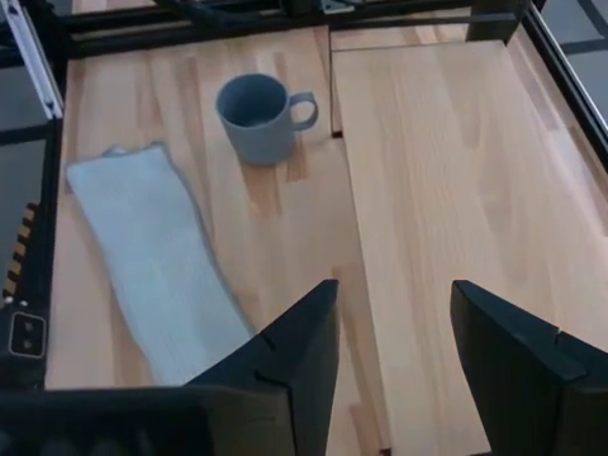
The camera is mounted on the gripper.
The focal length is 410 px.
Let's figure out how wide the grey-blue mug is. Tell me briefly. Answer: That'd be about 12.0 cm.
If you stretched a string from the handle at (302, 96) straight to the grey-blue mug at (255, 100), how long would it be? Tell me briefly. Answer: I'd say 5.9 cm.
